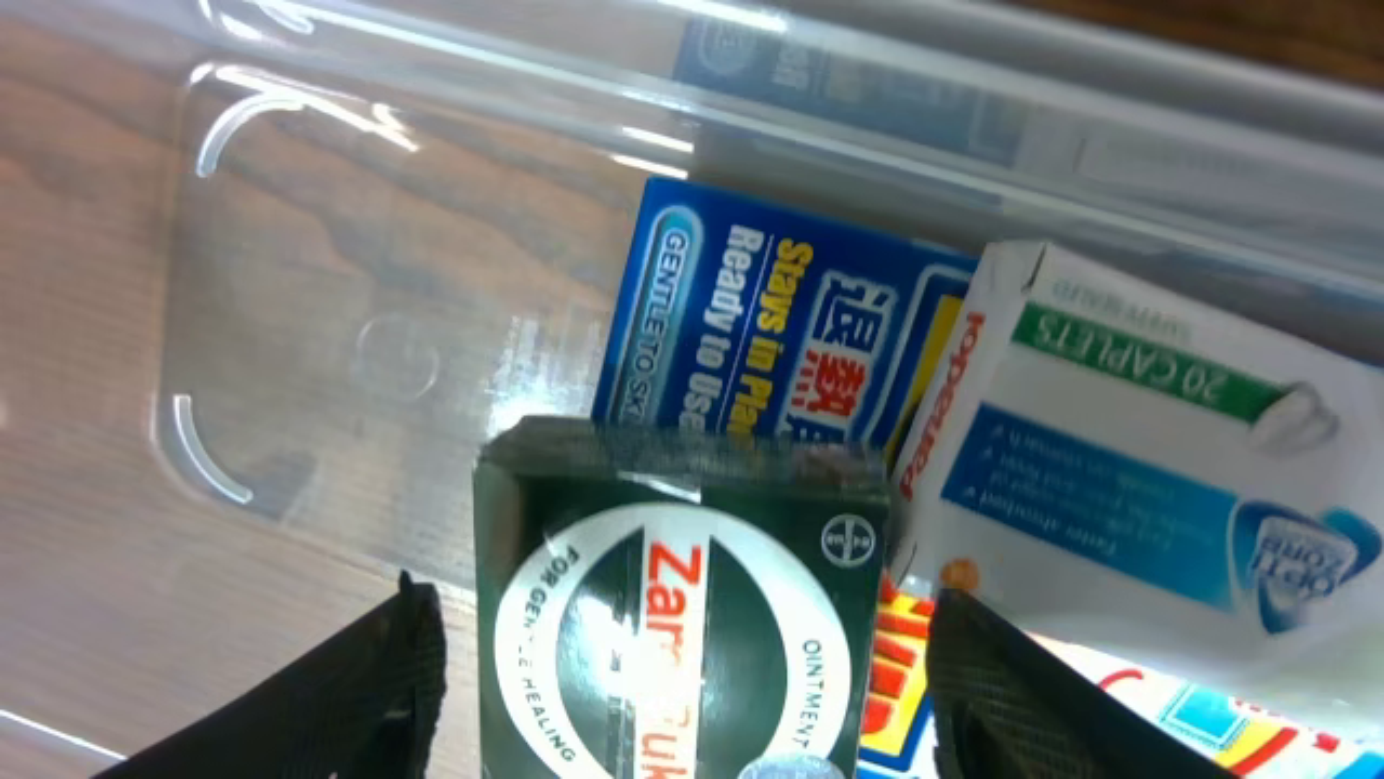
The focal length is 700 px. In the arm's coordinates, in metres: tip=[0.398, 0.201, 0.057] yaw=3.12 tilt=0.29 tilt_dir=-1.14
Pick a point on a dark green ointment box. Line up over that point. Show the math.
Dark green ointment box: pixel (682, 617)
Going straight down, the gripper lands at: (691, 617)
Gap right in the image ≈ -0.001 m
Gap up in the image ≈ 0.000 m
Image right, in the arm's axes = (cos(yaw), sin(yaw)) = (cos(3.12), sin(3.12)) = (-1.000, 0.022)
Image up, in the arm's axes = (-sin(yaw), cos(yaw)) = (-0.022, -1.000)
Move = gap right × image right + gap up × image up = -0.001 × (-1.000, 0.022) + 0.000 × (-0.022, -1.000) = (0.001, 0.000) m
Target = tip + move = (0.398, 0.201) + (0.001, 0.000) = (0.399, 0.201) m
Distance to move = √(0.001² + 0.000²) = 0.001 m
Lined up before moving (within 0.02 m)? 0.001 < 0.02, so yes
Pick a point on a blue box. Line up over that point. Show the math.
Blue box: pixel (755, 325)
Going straight down, the gripper lands at: (691, 617)
Gap right in the image ≈ 0.008 m
Gap up in the image ≈ 0.041 m
Image right, in the arm's axes = (cos(yaw), sin(yaw)) = (cos(3.12), sin(3.12)) = (-1.000, 0.022)
Image up, in the arm's axes = (-sin(yaw), cos(yaw)) = (-0.022, -1.000)
Move = gap right × image right + gap up × image up = 0.008 × (-1.000, 0.022) + 0.041 × (-0.022, -1.000) = (-0.009, -0.041) m
Target = tip + move = (0.398, 0.201) + (-0.009, -0.041) = (0.389, 0.160) m
Distance to move = √((-0.009)² + (-0.041)²) = 0.042 m
Lined up before moving (within 0.02 m)? 0.042 ≥ 0.02, so no
